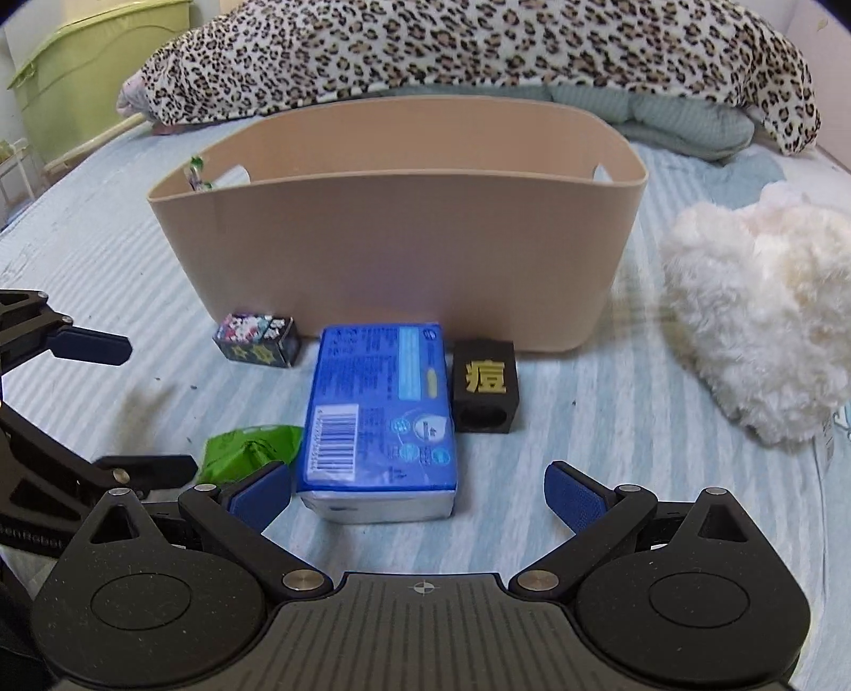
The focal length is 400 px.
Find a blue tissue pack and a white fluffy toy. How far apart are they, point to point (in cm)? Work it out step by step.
Blue tissue pack: pixel (376, 456), depth: about 16.0 cm
White fluffy toy: pixel (758, 281), depth: about 15.9 cm
Difference in the image plane: about 22.3 cm
Depth difference = 16.0 - 15.9 = 0.1 cm
Distance = sqrt(difference in the image plane^2 + depth difference^2) = sqrt(22.3^2 + 0.1^2) = 22.3 cm
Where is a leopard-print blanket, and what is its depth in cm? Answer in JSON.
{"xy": [270, 56], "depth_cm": 54.2}
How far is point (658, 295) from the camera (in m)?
0.264
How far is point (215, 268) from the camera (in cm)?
21.1
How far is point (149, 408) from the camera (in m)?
0.220
